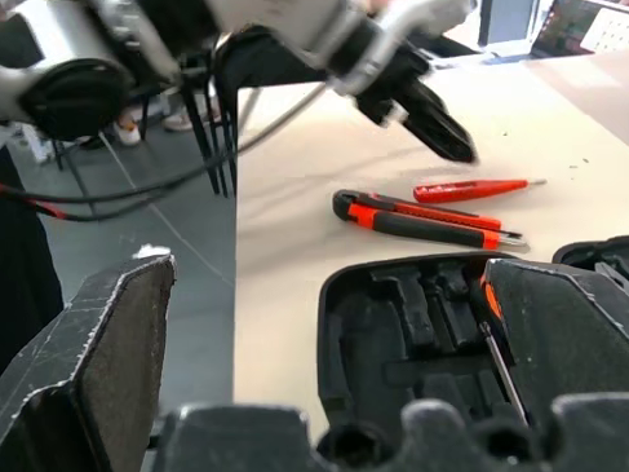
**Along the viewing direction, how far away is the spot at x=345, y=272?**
Approximately 334 millimetres

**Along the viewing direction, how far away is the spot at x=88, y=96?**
Approximately 313 millimetres

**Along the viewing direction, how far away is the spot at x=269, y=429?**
Approximately 51 millimetres

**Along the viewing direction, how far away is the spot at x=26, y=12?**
Approximately 309 millimetres

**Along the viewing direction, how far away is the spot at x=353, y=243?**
Approximately 404 millimetres

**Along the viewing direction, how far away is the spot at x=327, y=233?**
Approximately 419 millimetres

